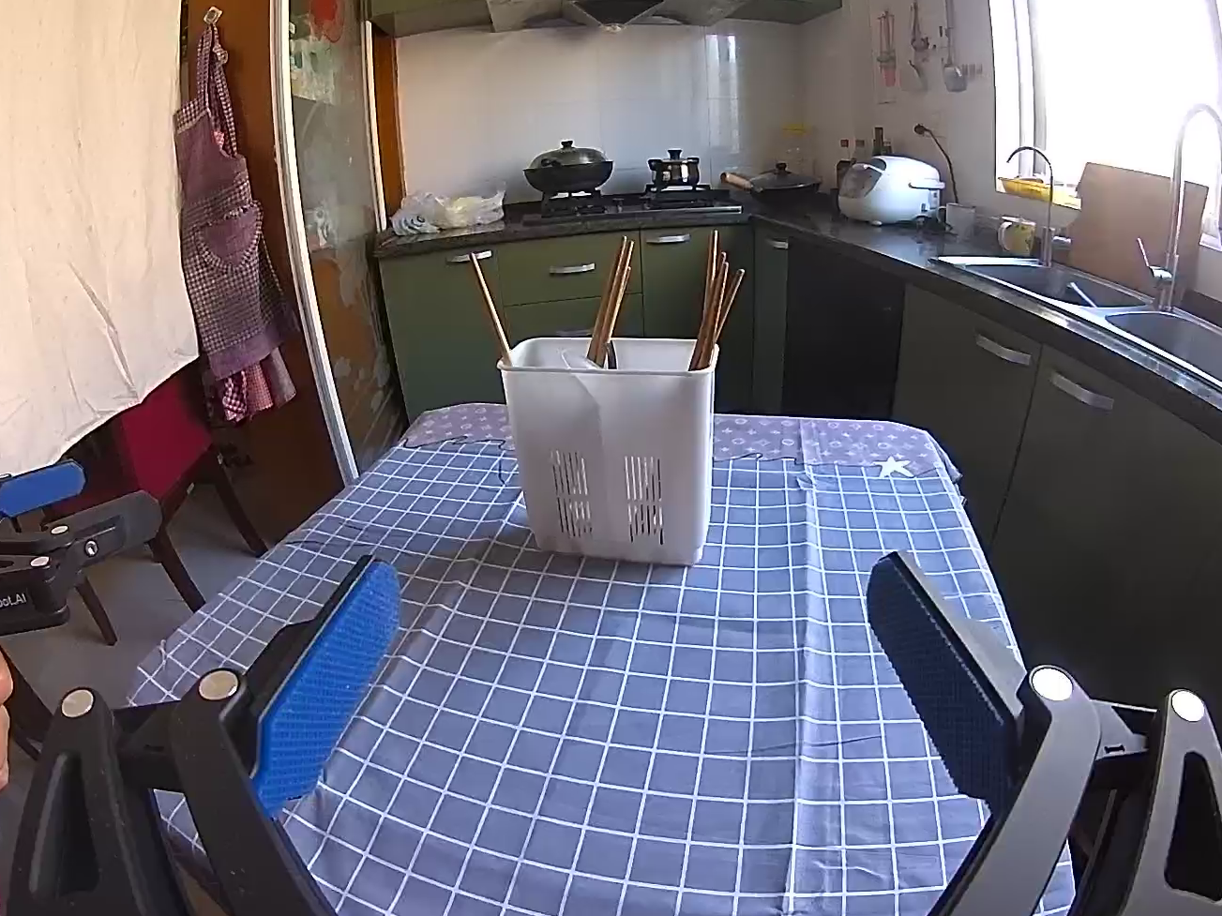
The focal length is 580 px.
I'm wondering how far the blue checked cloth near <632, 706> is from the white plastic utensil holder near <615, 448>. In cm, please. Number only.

17

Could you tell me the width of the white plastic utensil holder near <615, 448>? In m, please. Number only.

0.14

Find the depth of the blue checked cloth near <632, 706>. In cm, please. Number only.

31

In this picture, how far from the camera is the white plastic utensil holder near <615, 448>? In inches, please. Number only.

15

